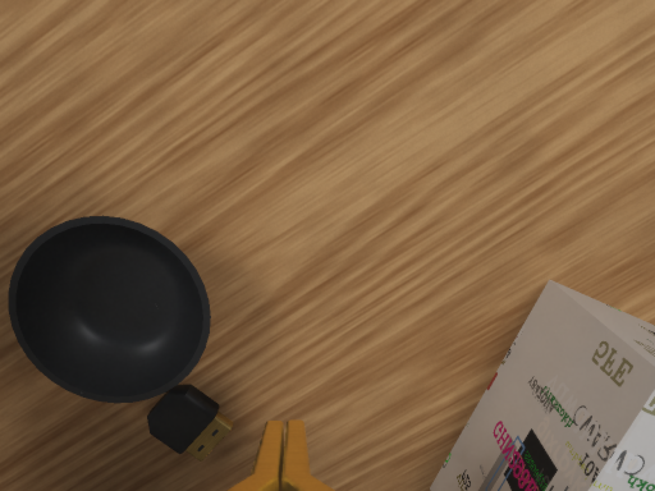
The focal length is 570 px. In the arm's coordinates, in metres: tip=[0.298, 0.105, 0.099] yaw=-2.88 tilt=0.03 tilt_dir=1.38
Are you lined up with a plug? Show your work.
Plug: at (188, 421)
Where the gripper would land: (298, 320)
Error right in the picture ≈ -0.050 m
Error up in the picture ≈ -0.043 m
Picture right, in the arm's axes = (cos(yaw), sin(yaw)) = (cos(-2.88), sin(-2.88)) = (-0.966, -0.259)
Picture up, in the arm's axes = (-sin(yaw), cos(yaw)) = (0.259, -0.966)
Move = error right × picture right + error up × picture up = -0.050 × (-0.966, -0.259) + (-0.043) × (0.259, -0.966) = (0.037, 0.054) m
Goal = tip + move = (0.298, 0.105) + (0.037, 0.054) = (0.335, 0.159) m
Distance to move = √(0.037² + 0.054²) = 0.065 m
Lined up (within 0.02 m)? 0.065 ≥ 0.02, so no
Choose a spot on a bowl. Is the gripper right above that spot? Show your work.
Bowl: at (109, 310)
Where the gripper would land: (298, 320)
Error right in the picture ≈ -0.082 m
Error up in the picture ≈ 0.008 m
Picture right, in the arm's axes = (cos(yaw), sin(yaw)) = (cos(-2.88), sin(-2.88)) = (-0.966, -0.259)
Picture up, in the arm's axes = (-sin(yaw), cos(yaw)) = (0.259, -0.966)
Move = error right × picture right + error up × picture up = -0.082 × (-0.966, -0.259) + 0.008 × (0.259, -0.966) = (0.081, 0.014) m
Goal = tip + move = (0.298, 0.105) + (0.081, 0.014) = (0.379, 0.119) m
Distance to move = √(0.081² + 0.014²) = 0.082 m
Lined up (within 0.02 m)? 0.082 ≥ 0.02, so no
